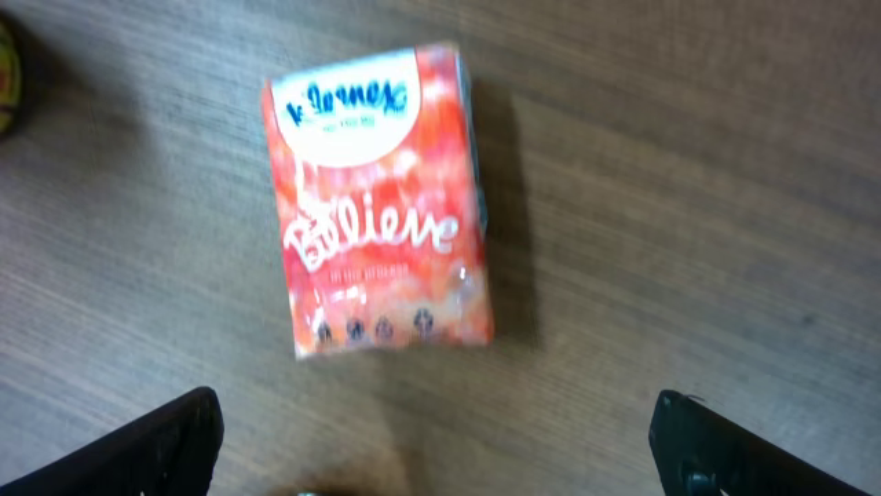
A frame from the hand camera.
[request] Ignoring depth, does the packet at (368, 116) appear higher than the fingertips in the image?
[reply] yes
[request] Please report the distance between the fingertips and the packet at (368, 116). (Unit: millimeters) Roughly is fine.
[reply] 69
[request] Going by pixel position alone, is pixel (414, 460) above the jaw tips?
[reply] no
